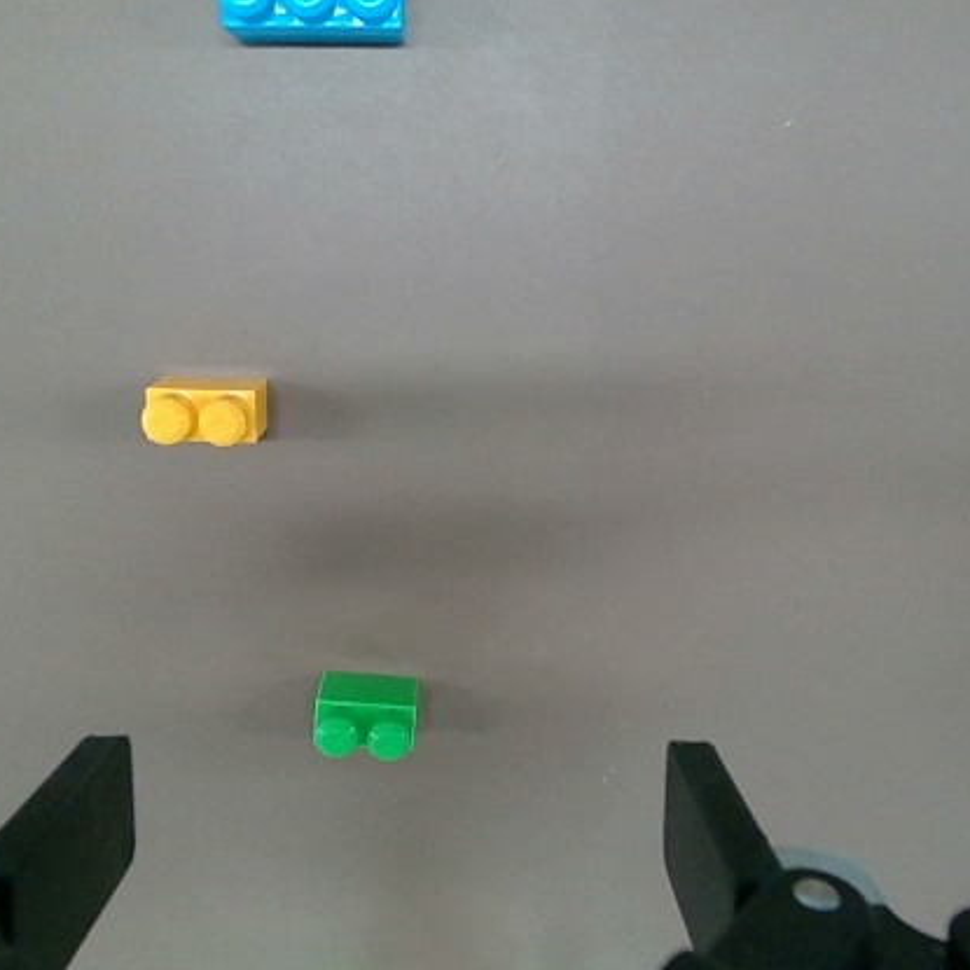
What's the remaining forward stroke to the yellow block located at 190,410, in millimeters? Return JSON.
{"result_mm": 343}

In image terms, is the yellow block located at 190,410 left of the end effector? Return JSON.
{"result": true}

